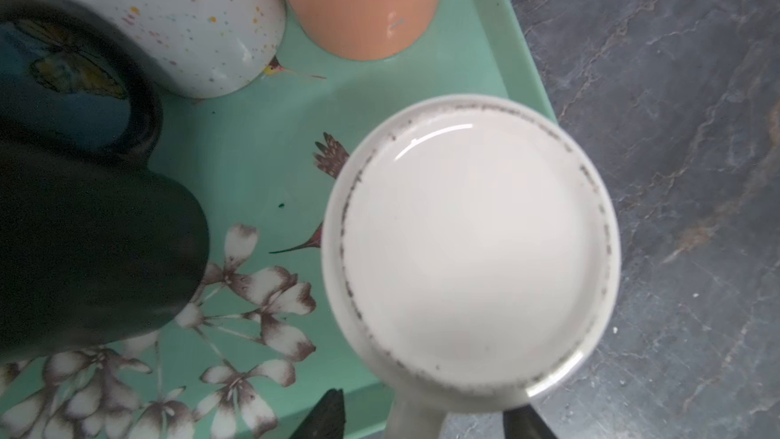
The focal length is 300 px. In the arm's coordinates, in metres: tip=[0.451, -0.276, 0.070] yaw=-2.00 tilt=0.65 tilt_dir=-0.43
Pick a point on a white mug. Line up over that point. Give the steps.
White mug: at (470, 257)
Where the gripper would land: (423, 399)
Gap right in the picture ≈ 0.012 m
Gap up in the picture ≈ 0.041 m
Picture right, in the arm's axes = (cos(yaw), sin(yaw)) = (cos(-2.00), sin(-2.00)) = (-0.416, -0.909)
Picture up, in the arm's axes = (-sin(yaw), cos(yaw)) = (0.909, -0.416)
Move = gap right × picture right + gap up × picture up = 0.012 × (-0.416, -0.909) + 0.041 × (0.909, -0.416) = (0.032, -0.028) m
New position = tip + move = (0.451, -0.276) + (0.032, -0.028) = (0.483, -0.304) m
Length of the move = √(0.032² + (-0.028)²) = 0.043 m
Lined up already (within 0.02 m)? 0.043 ≥ 0.02, so no
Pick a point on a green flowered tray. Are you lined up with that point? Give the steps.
Green flowered tray: at (258, 153)
Where the gripper would land: (423, 399)
Gap right in the picture ≈ -0.092 m
Gap up in the picture ≈ 0.102 m
Picture right, in the arm's axes = (cos(yaw), sin(yaw)) = (cos(-2.00), sin(-2.00)) = (-0.416, -0.909)
Picture up, in the arm's axes = (-sin(yaw), cos(yaw)) = (0.909, -0.416)
Move = gap right × picture right + gap up × picture up = -0.092 × (-0.416, -0.909) + 0.102 × (0.909, -0.416) = (0.131, 0.041) m
New position = tip + move = (0.451, -0.276) + (0.131, 0.041) = (0.582, -0.235) m
Length of the move = √(0.131² + 0.041²) = 0.137 m
Lined up (within 0.02 m)? 0.137 ≥ 0.02, so no
